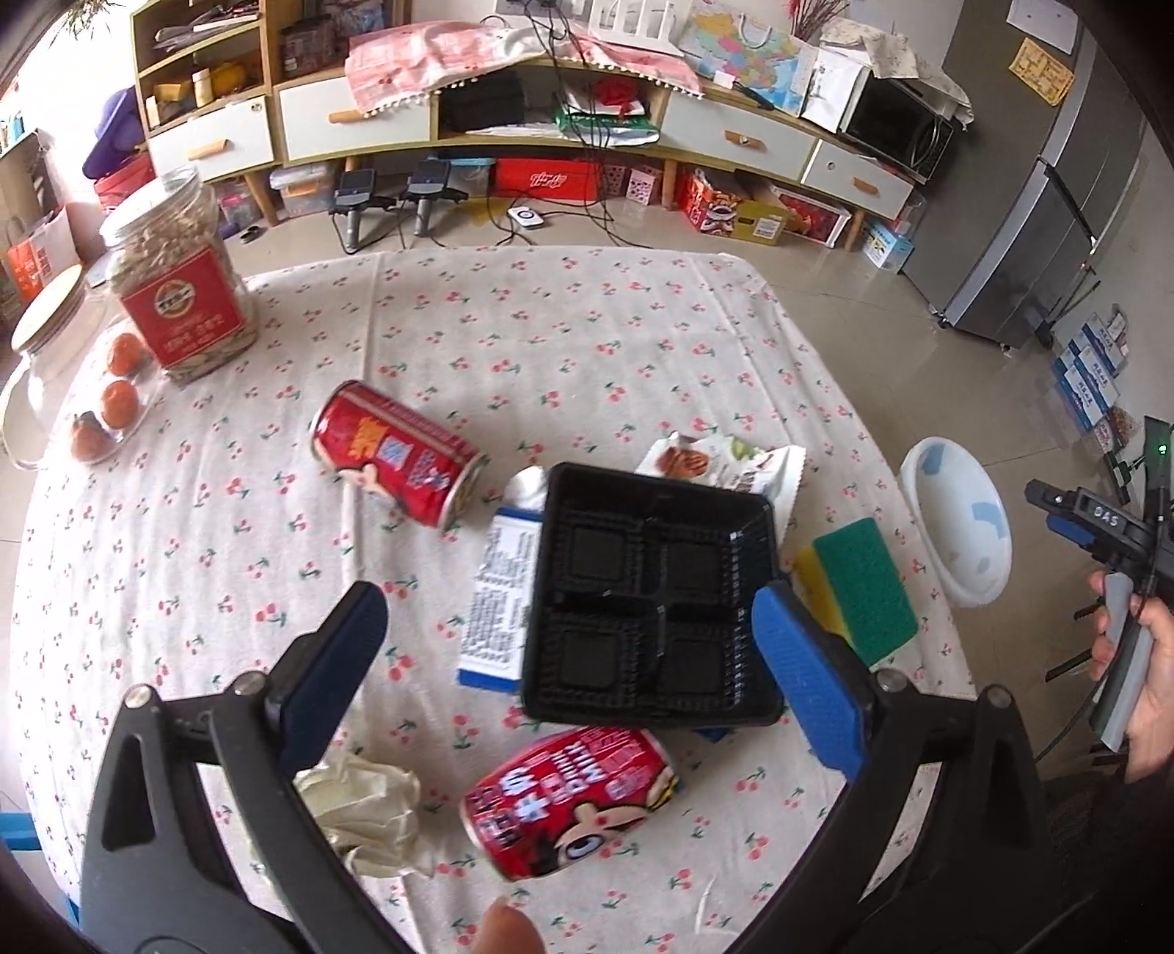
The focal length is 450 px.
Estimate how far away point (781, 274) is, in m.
1.048
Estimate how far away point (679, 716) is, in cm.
15.5
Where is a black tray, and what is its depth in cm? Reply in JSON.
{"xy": [650, 595], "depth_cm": 18.5}
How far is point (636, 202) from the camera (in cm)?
112.2
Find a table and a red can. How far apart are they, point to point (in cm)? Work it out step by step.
Table: pixel (588, 331), depth ≈ 33.3 cm
Red can: pixel (393, 456), depth ≈ 20.4 cm
Difference in the image plane ≈ 13.7 cm
Depth difference = 33.3 − 20.4 = 12.9 cm
Distance = √(difference in the image plane² + depth difference²) = √(13.7² + 12.9²) = 18.8 cm
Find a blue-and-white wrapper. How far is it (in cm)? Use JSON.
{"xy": [500, 595], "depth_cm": 20.2}
